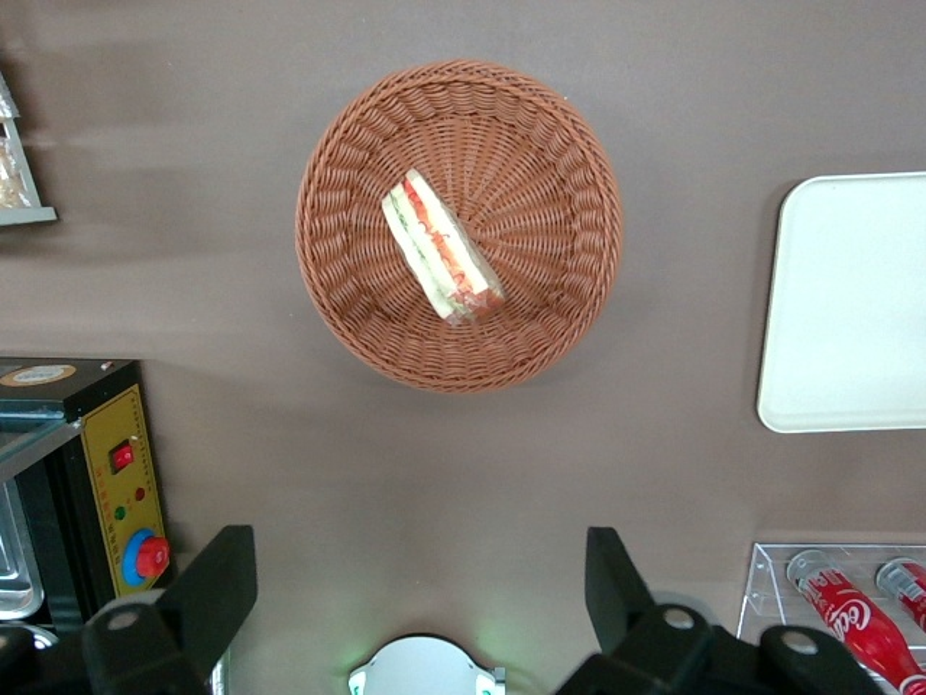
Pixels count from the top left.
What's the straight-line gap from fingertip to the basket at pixel [502, 148]?
A. 87.2 centimeters
B. 43.2 centimeters
Answer: B. 43.2 centimeters
